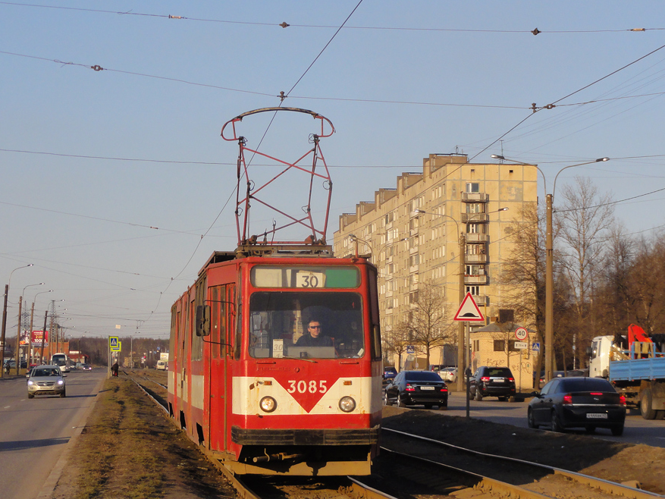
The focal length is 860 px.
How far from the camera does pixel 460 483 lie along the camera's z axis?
494 inches

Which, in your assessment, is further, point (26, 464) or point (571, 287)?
point (571, 287)

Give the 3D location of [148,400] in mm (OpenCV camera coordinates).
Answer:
(-7421, 6094, 34367)

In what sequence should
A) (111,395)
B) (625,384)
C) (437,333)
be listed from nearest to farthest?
(625,384)
(111,395)
(437,333)

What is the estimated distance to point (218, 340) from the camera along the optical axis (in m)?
11.8

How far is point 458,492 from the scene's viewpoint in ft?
38.9

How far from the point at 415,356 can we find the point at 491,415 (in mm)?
48806

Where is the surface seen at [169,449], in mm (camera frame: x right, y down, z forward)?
(-3018, 3699, 15807)

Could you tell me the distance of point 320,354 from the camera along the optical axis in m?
10.7

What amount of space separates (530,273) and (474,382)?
16210mm

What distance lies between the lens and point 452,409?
32.8m

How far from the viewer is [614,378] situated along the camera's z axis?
30.4m

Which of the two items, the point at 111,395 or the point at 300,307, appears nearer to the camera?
the point at 300,307

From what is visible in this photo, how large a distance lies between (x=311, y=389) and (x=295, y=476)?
2982 mm

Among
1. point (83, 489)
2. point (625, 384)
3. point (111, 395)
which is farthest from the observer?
point (111, 395)

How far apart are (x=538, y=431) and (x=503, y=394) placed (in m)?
20.4

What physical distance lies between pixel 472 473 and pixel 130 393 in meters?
28.4

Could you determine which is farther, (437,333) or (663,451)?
(437,333)

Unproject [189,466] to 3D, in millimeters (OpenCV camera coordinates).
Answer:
(-2300, 3492, 13779)

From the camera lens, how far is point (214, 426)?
1183 cm

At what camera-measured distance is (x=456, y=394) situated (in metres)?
47.0

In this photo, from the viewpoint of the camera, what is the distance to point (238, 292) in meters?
11.0

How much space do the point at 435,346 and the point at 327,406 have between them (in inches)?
2745
